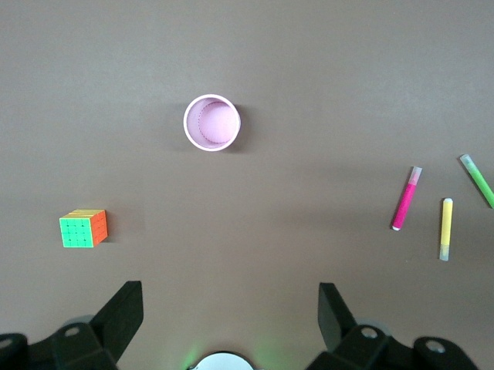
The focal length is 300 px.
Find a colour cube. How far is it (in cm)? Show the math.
Location: (82, 227)
Opposite edges: (83, 210), (83, 247)
Apparent span = 247 − 210 = 37 px
True span ≈ 7.4 cm
Depth = focal length × true span ÷ apparent span = 300 × 7.4 ÷ 37 = 60.0 cm
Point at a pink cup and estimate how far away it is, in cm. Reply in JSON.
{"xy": [211, 119], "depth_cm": 56.7}
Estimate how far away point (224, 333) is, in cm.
67.2
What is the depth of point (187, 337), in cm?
67.6
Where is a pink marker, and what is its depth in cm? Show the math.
Location: (407, 196)
Opposite edges: (395, 230), (418, 167)
Apparent span = √((418 − 395)² + (230 − 167)²) = 67 px
True span ≈ 13.3 cm
Depth = focal length × true span ÷ apparent span = 300 × 13.3 ÷ 67 = 59.6 cm
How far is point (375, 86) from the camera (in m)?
0.554
